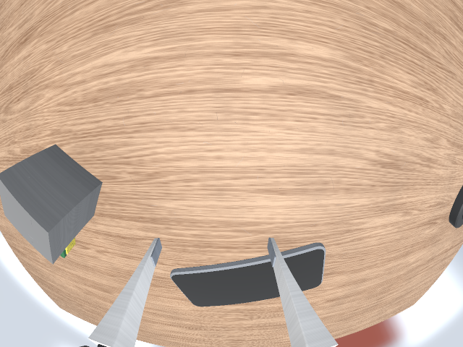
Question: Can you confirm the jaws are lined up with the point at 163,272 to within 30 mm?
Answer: nope

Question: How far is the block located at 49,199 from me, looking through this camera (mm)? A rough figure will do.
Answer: 85

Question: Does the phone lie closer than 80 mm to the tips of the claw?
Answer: yep

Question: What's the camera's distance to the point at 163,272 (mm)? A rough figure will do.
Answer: 175

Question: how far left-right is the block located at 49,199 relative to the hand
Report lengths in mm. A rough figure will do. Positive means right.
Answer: -107

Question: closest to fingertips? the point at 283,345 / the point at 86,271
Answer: point at 86,271

